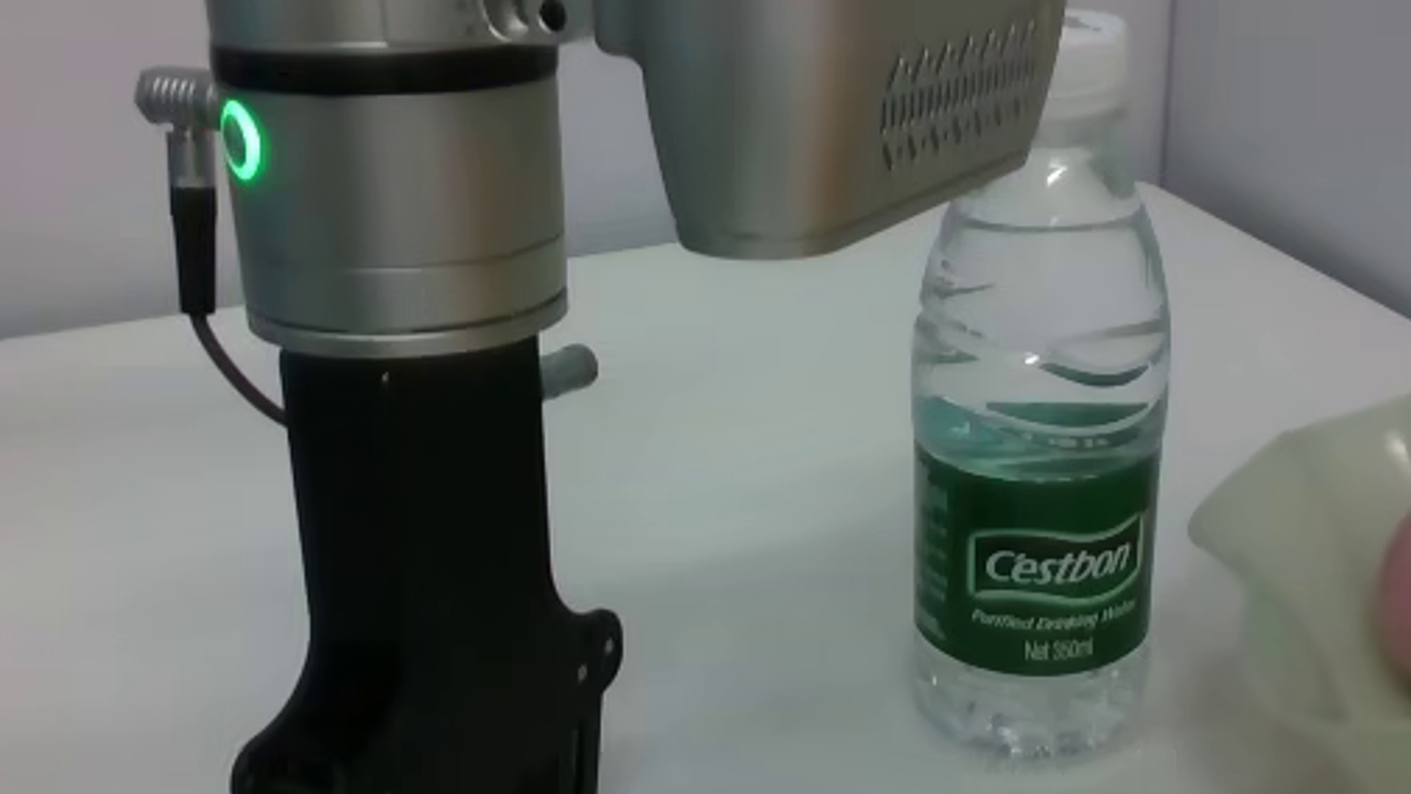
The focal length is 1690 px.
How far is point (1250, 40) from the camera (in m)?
0.782
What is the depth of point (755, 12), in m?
0.247
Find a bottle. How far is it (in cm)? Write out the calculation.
Location: (1043, 431)
Edges: (912, 387), (1166, 387)
Size in pixels = 1166 - 912 = 254 px
Real size ≈ 5.8 cm
Depth = focal length * real size / size in pixels = 1690 * 5.8 / 254 = 38.6 cm
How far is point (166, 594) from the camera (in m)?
0.532
